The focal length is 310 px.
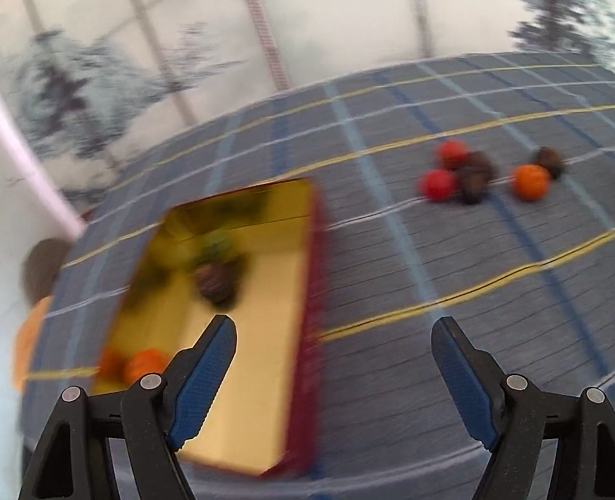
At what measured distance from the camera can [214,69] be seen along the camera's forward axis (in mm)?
920

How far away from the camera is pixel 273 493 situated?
0.152m

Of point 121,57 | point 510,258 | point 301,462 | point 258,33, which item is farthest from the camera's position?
point 121,57

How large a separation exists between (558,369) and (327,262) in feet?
0.671

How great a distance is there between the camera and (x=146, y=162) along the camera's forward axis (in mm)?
610

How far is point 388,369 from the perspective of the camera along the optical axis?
18.8 cm

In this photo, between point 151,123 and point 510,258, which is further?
point 151,123

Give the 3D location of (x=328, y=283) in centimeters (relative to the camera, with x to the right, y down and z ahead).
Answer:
(1.7, 2.8, 24.9)

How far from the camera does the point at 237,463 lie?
0.171m

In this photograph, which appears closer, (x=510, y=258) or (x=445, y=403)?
(x=445, y=403)

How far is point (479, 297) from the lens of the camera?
196mm

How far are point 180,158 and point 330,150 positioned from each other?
32.4 cm

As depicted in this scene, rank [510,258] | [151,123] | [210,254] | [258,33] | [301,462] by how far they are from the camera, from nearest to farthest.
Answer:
[301,462], [510,258], [210,254], [258,33], [151,123]

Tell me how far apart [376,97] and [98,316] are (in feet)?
1.764

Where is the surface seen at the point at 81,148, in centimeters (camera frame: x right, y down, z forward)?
(-114.8, -48.4, 115.4)

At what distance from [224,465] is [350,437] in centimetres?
9.4

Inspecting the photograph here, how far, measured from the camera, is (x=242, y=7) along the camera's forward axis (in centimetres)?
70.3

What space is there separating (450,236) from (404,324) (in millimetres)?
90

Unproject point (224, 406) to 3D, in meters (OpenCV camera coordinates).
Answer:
(-0.064, 0.119, 0.203)

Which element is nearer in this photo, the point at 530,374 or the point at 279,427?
the point at 530,374

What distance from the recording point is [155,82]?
100.4cm

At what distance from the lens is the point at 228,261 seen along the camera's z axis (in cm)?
28.2

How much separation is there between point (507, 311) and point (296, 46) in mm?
940
